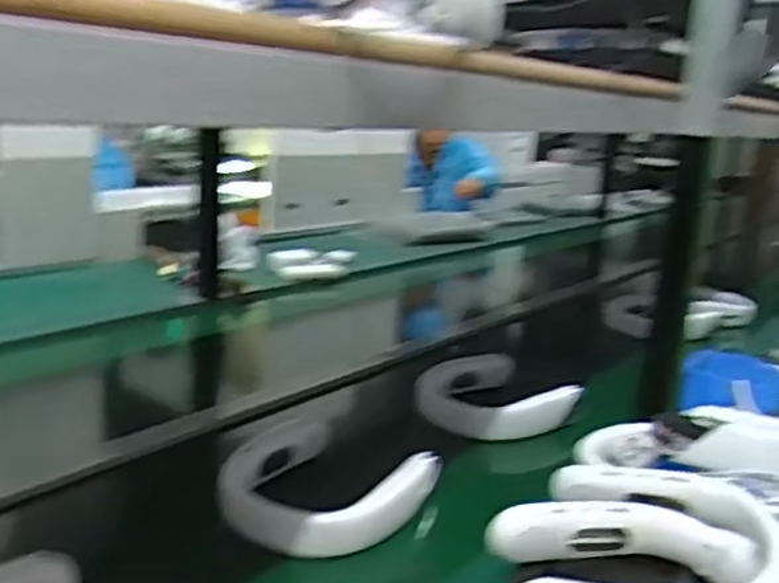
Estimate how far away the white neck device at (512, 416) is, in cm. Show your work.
Endpoints: (413, 394), (582, 394)
Real span ≈ 23.8 cm
Span in pixels = 582 − 413 = 169 px
Focal length ≈ 800 px
Distance from the camera = focal length × real span / span in pixels = 800 × 23.8 / 169 = 112.7 cm
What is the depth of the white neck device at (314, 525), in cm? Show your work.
Endpoints: (222, 463), (412, 517)
Real span ≈ 20.9 cm
Span in pixels = √((412 − 222)² + (517 − 463)²) = 198 px
Distance from the camera = focal length × real span / span in pixels = 800 × 20.9 / 198 = 84.4 cm
